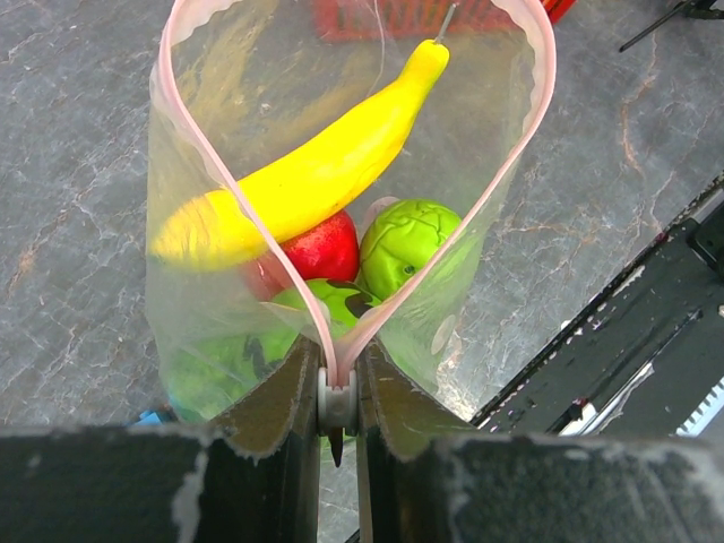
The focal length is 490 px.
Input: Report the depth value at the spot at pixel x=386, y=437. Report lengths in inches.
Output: 2.7
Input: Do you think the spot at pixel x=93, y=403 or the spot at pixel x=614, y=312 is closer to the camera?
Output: spot at pixel x=93, y=403
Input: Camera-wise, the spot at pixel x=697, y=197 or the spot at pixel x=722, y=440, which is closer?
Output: spot at pixel x=722, y=440
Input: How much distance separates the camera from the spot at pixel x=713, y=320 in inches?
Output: 17.5
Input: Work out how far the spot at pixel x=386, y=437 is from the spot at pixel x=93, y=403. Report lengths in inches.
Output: 14.5
